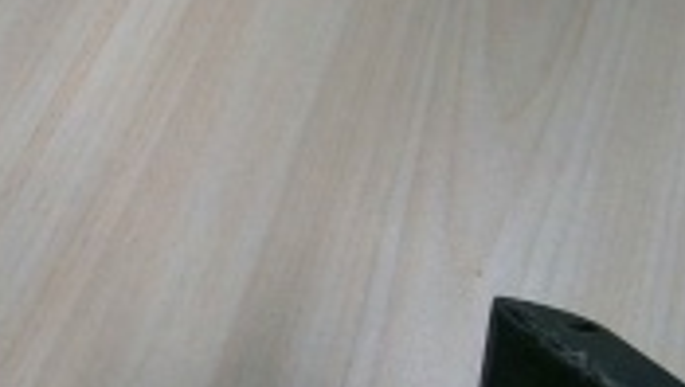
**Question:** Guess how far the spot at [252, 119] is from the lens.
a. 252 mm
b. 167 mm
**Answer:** b

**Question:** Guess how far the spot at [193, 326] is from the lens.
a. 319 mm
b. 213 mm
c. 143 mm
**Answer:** c

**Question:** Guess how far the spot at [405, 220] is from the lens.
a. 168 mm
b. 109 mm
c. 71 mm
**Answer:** a

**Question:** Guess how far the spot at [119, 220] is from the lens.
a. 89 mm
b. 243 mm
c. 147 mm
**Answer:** c

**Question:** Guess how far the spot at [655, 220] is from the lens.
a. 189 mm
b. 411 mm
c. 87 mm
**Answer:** a

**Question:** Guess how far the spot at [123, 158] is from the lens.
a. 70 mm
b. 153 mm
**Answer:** b

